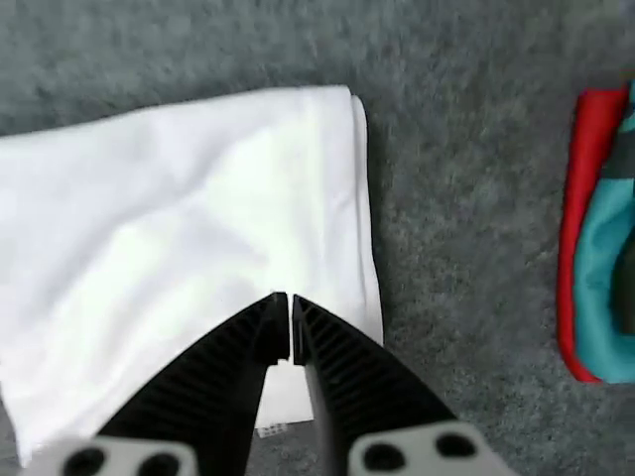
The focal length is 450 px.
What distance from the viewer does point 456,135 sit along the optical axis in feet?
0.697

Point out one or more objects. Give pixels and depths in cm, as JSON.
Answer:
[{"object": "teal shirt", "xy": [608, 279], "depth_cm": 20.7}, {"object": "white shirt", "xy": [178, 217], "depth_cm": 21.3}, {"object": "red shirt", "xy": [585, 198], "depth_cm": 21.0}]

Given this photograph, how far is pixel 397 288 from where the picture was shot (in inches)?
9.01

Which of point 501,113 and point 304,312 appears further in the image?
point 501,113

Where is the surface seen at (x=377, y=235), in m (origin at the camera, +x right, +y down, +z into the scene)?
(0.035, 0.002, 0.221)

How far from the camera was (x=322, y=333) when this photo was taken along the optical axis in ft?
0.359

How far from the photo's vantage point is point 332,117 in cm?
20.4

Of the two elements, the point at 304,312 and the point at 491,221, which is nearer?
the point at 304,312

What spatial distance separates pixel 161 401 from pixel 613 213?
0.665 feet

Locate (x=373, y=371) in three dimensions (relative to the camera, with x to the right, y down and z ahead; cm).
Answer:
(1.4, 2.9, 9.6)

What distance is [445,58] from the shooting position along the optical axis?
0.668ft

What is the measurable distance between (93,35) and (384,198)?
0.480 feet

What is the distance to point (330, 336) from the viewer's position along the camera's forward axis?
109mm

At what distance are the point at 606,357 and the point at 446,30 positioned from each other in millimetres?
167

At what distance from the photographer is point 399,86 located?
8.08 inches

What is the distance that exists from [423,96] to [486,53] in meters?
0.034

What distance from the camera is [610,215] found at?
20.0cm
